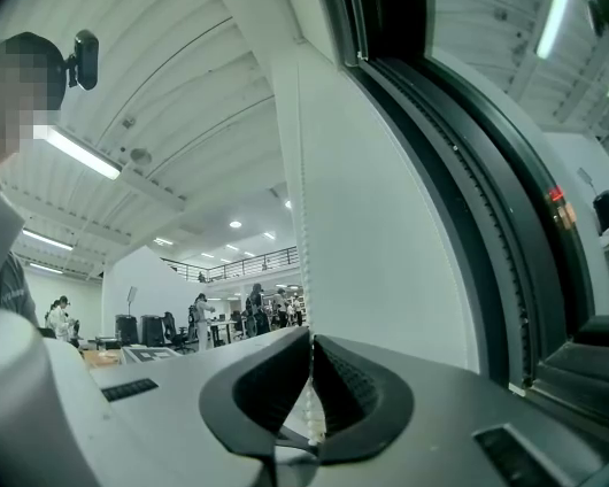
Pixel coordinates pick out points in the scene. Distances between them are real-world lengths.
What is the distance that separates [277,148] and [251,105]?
0.526 metres

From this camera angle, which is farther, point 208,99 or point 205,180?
point 205,180

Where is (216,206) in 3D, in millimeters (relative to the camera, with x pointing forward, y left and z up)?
(1983, 1073, 458)

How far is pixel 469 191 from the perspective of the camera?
0.604 feet

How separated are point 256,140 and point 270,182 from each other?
0.438 meters

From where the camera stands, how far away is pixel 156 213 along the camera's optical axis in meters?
2.129

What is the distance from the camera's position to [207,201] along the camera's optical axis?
1.915m

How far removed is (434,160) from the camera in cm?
23.1

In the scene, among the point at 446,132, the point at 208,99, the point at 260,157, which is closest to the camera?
the point at 446,132

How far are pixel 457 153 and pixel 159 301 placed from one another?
5.181 metres

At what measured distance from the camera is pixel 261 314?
319.4 cm

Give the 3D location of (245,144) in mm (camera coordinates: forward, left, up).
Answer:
(1503, 571, 954)

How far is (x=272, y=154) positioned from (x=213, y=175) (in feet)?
2.376

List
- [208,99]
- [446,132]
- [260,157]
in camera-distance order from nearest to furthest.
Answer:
[446,132] → [208,99] → [260,157]

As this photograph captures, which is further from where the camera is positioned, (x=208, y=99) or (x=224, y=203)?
(x=224, y=203)

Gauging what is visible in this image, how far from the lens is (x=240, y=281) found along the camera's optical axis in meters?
4.107

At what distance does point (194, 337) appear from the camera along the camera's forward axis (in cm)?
317.5

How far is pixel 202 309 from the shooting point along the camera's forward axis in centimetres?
307.2

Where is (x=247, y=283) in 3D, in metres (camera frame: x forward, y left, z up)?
(4.100, 1.400, -0.968)

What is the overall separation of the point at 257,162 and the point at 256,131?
1.266 feet

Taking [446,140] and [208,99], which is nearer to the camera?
[446,140]

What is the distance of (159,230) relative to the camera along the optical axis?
2.182m

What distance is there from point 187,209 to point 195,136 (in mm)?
1015
